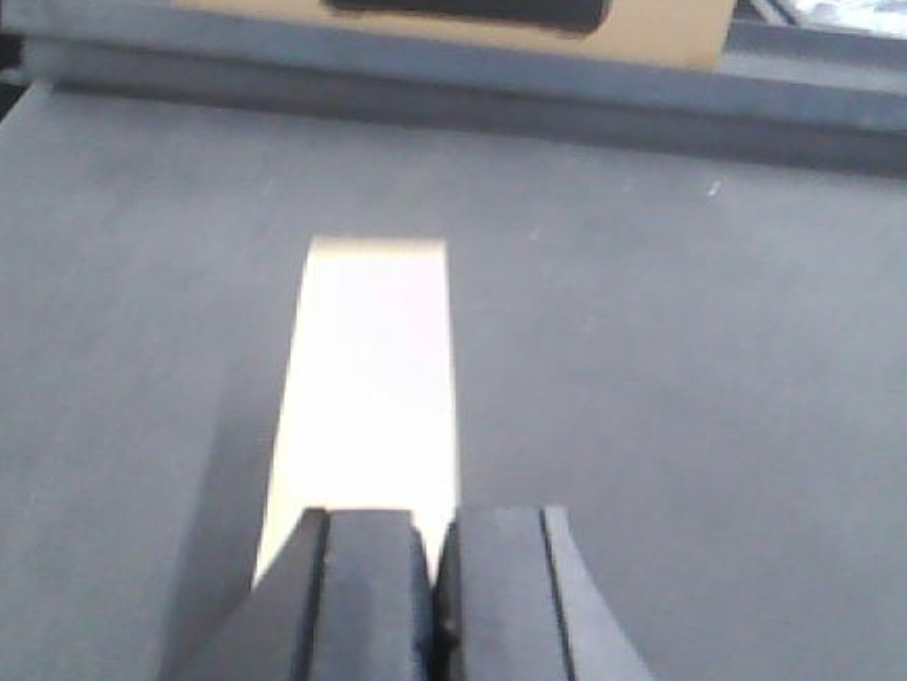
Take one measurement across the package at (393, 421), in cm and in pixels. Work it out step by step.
Real size: about 6.8 cm
Edge pixels: (280, 404), (455, 431)
Size in pixels = sqrt((455 - 280)^2 + (431 - 404)^2) = 177 px
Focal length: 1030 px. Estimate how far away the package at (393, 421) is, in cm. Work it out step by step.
Distance from the camera = focal length * real size / size in pixels = 1030 * 6.8 / 177 = 39.6 cm
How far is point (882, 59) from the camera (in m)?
1.186
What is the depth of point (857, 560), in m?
0.505
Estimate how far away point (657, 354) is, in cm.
63.3
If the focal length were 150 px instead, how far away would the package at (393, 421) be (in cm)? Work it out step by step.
Distance from the camera = focal length * real size / size in pixels = 150 * 6.8 / 177 = 5.8 cm
